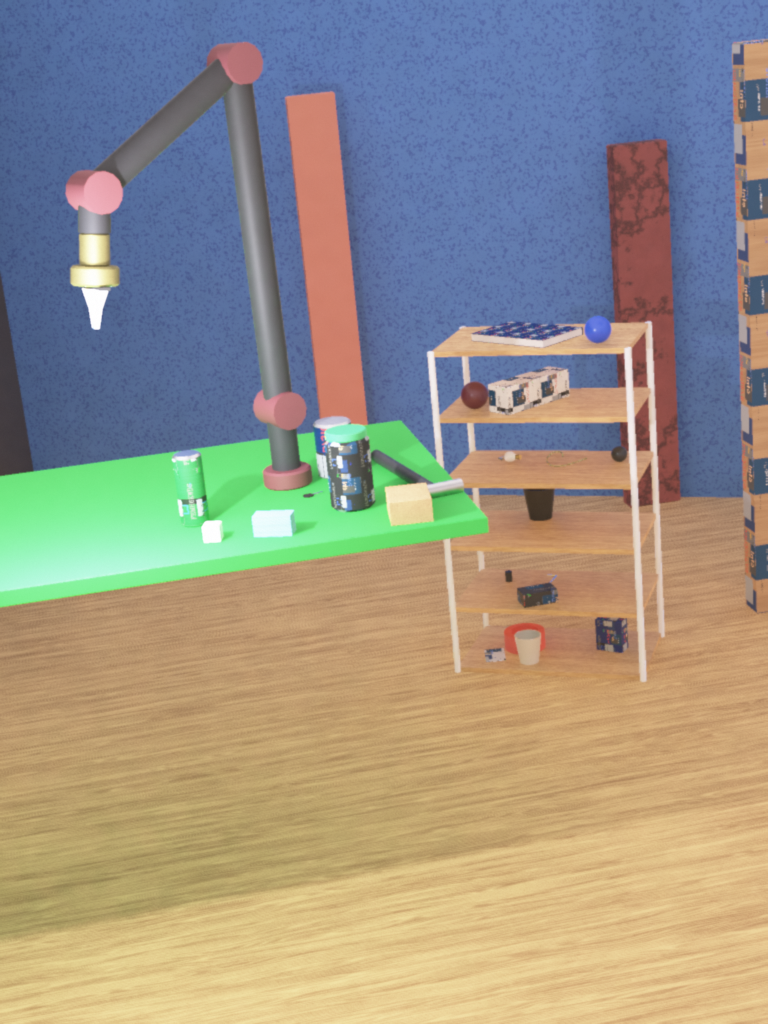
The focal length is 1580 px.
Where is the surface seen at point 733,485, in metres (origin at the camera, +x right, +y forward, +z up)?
(1.209, 5.452, 0.092)

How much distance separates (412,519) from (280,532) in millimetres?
233

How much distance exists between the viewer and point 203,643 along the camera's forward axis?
4633 mm

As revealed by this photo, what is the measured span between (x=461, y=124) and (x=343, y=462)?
2825 millimetres

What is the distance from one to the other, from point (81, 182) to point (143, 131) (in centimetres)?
14.8

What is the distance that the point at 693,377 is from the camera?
17.639 ft

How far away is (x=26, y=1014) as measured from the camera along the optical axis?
2.95 m

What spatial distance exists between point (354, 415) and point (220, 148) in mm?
1080

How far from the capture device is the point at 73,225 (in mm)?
5948

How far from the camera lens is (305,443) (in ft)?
11.02

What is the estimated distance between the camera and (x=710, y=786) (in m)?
3.53

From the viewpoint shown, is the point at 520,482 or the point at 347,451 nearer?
the point at 347,451

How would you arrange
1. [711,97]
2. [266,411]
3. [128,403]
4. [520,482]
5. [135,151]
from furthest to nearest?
1. [128,403]
2. [711,97]
3. [520,482]
4. [266,411]
5. [135,151]

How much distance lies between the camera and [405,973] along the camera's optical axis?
2958 millimetres

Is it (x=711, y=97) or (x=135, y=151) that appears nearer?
(x=135, y=151)

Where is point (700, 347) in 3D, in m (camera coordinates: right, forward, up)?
(1.071, 5.336, 0.557)

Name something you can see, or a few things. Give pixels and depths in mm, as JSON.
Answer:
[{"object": "block", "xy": [212, 531], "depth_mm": 2768}, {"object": "can", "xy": [191, 488], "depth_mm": 2842}]

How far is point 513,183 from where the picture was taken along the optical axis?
17.592ft
